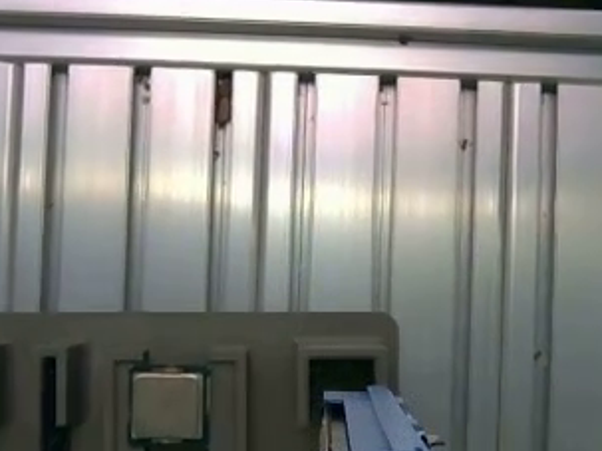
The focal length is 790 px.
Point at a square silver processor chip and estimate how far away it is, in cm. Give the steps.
Position in the image: (169, 402)
Edges: (132, 407), (203, 407)
Span in the image = 203 − 132 = 71 px
Real span ≈ 3.2 cm
Depth = focal length × real span / span in the image = 790 × 3.2 / 71 = 35.6 cm
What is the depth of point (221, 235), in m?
0.383
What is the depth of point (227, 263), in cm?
38.1
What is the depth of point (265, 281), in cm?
38.1
